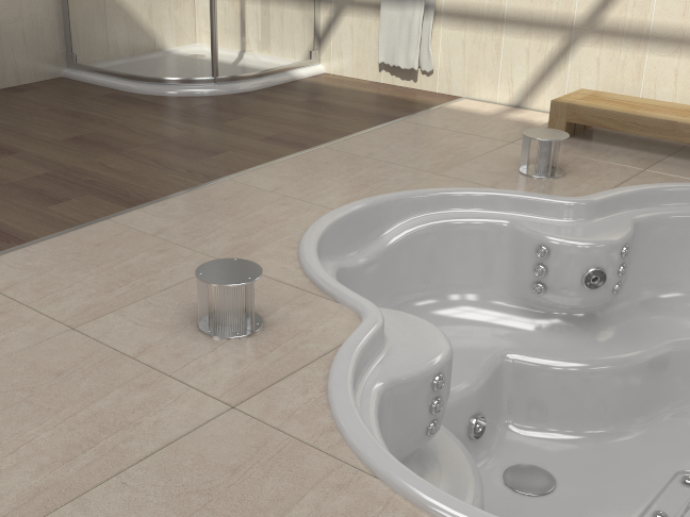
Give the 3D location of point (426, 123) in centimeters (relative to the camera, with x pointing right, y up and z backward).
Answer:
(32, 53, -378)

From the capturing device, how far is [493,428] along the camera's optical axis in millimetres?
2860

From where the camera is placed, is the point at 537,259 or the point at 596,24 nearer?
the point at 537,259

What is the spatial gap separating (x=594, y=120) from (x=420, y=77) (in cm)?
104

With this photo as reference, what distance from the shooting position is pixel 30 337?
2036mm

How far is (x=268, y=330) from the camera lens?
82.9 inches

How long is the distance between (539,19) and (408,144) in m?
0.86

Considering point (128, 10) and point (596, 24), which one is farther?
point (128, 10)

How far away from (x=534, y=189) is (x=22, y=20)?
8.33ft

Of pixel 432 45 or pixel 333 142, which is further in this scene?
pixel 432 45

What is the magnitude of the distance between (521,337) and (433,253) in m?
0.37

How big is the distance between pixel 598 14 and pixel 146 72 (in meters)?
1.92

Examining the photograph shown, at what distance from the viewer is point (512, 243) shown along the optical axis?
9.64 ft

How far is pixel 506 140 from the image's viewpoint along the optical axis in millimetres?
3576

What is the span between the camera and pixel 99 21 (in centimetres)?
425

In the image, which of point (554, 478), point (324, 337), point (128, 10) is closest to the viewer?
point (324, 337)

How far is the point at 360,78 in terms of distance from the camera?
4524 millimetres

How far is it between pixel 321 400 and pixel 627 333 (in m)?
1.48

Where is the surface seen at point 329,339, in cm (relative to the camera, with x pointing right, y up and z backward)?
(-3, -18, -207)

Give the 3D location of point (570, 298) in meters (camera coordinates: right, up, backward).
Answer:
(0.67, -0.12, -2.87)

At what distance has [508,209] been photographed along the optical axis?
2972mm

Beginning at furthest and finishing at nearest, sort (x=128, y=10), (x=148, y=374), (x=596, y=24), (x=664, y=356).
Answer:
(x=128, y=10) → (x=596, y=24) → (x=664, y=356) → (x=148, y=374)

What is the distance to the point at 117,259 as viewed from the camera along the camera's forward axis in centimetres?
245
